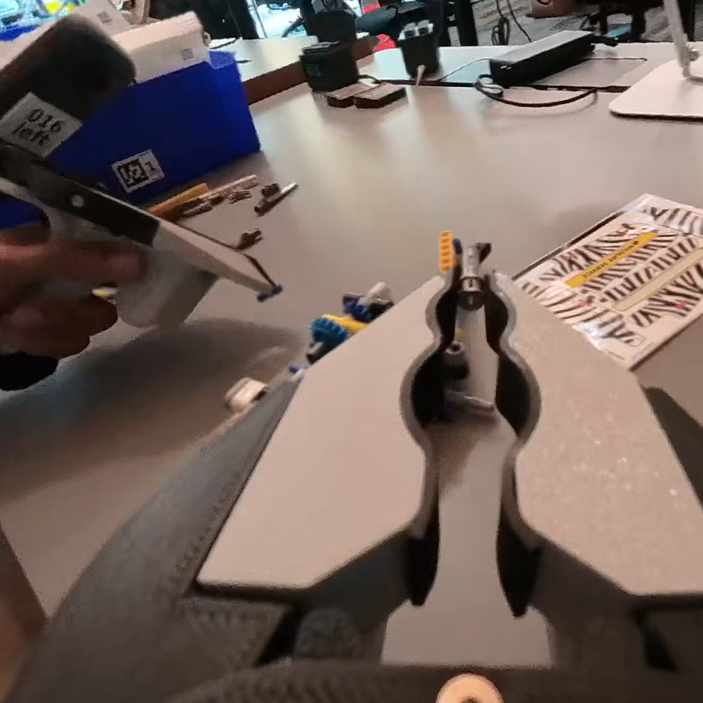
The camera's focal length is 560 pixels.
nearer to lens (the blue bin seen at x=168, y=128 / the zebra-striped sticker sheet seen at x=655, y=280):
zebra-striped sticker sheet
farther item, the spot at pixel x=73, y=69 vs the spot at pixel x=495, y=495:
spot at pixel x=73, y=69
camera-to-spot at pixel x=416, y=94 distance (m):
0.688
depth of the spot at pixel x=103, y=376 (m):
0.377
the blue bin seen at x=168, y=128 → the zebra-striped sticker sheet seen at x=655, y=280 length (m):
0.511
